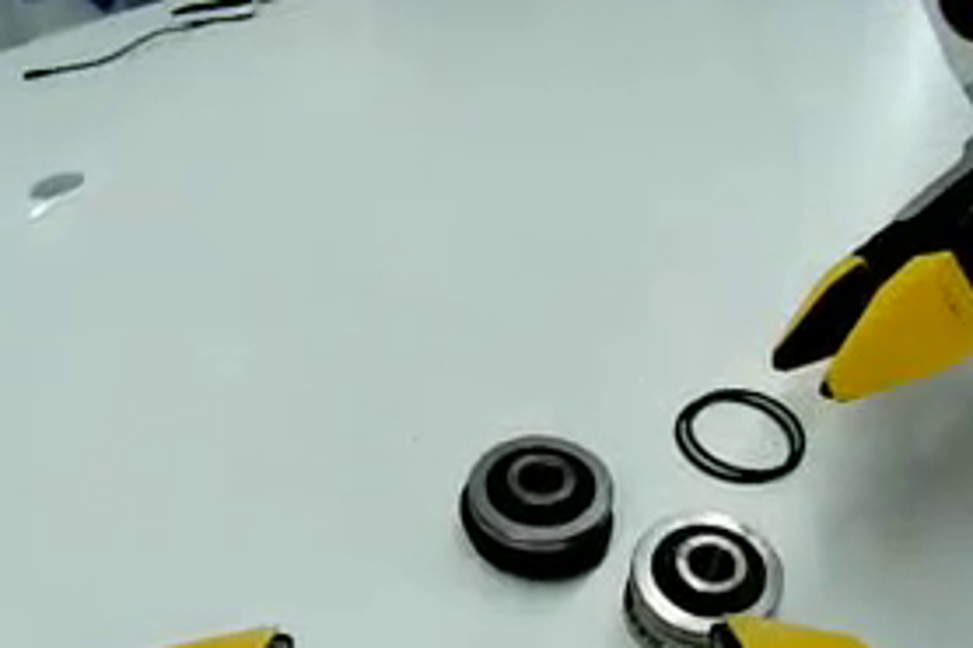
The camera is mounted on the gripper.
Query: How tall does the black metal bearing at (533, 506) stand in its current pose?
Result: 0.021 meters
